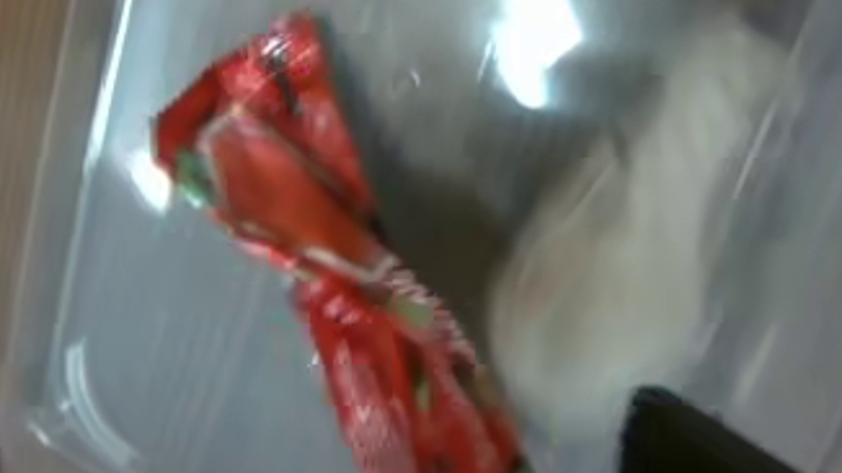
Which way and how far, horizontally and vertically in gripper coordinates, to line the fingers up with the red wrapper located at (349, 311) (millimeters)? Shift 10 mm to the right and 48 mm down.
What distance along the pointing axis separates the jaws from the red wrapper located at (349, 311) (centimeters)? Around 8.6 cm to go.
